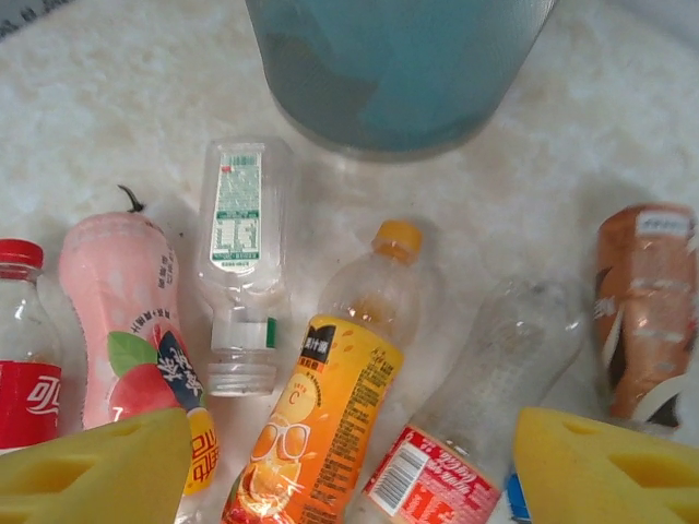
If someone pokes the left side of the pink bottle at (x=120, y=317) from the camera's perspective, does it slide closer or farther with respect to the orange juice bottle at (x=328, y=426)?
closer
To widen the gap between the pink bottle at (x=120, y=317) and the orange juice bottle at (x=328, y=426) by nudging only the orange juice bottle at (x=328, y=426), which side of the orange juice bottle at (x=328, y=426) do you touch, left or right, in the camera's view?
left
